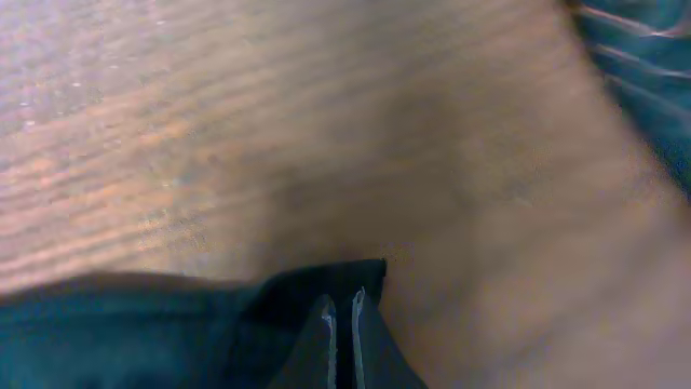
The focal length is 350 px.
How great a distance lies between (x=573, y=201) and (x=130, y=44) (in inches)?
6.51

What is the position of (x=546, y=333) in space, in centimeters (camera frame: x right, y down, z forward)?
(6.3, 4.3, 10.7)

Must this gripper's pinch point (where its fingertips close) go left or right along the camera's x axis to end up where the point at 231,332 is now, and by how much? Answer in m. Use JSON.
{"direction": "left", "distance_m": 0.035}

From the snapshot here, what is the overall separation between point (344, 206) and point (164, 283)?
6.3 centimetres

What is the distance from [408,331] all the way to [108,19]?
0.507 feet

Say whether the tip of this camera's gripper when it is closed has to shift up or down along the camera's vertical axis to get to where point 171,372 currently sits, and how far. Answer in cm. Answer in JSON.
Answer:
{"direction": "down", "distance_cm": 2.1}

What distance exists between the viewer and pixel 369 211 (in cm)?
11.5

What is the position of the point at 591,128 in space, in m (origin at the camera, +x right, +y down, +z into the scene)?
(0.085, -0.022, 0.118)

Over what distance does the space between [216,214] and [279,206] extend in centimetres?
2.1

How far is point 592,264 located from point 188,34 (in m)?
0.160

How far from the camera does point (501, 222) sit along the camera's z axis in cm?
11.3

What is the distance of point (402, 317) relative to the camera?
10.9 cm

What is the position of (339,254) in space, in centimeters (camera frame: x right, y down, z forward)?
(-0.1, 2.0, 11.3)

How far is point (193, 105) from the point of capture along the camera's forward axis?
4.86 inches

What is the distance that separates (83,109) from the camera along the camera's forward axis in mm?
124

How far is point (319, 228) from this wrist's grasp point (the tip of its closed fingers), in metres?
0.031

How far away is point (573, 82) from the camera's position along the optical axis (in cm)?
12.1

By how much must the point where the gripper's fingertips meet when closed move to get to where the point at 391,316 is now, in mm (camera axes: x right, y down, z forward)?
(15, 3, 14)

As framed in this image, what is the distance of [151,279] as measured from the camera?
11.2 centimetres

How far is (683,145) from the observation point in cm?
11.2

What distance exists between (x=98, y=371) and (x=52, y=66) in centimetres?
10.8

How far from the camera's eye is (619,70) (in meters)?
0.120
